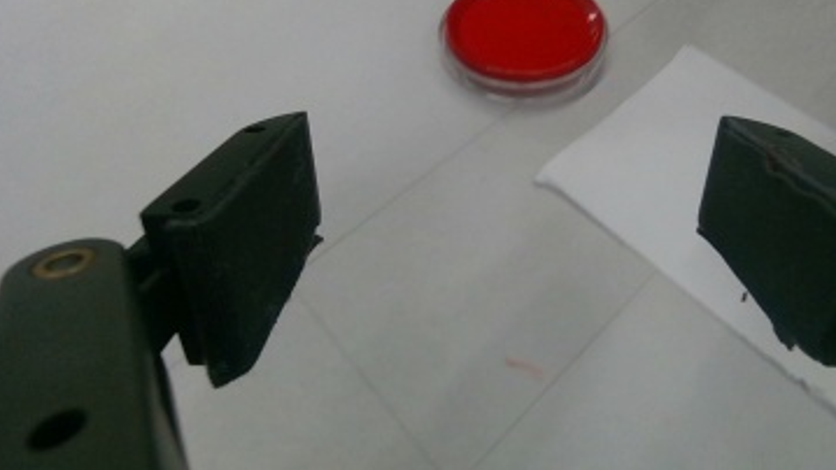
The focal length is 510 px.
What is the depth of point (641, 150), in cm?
21.2
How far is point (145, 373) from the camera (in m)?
0.050
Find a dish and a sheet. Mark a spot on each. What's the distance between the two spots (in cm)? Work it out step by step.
Dish: at (522, 26), depth ≈ 23.9 cm
Sheet: at (657, 166), depth ≈ 20.7 cm
Gap in the image plane ≈ 8.6 cm
Depth gap = 23.9 - 20.7 = 3.2 cm
Distance = sqrt(gap in the image plane^2 + depth gap^2) = sqrt(8.6^2 + 3.2^2) = 9.2 cm
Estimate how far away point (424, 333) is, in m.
0.171
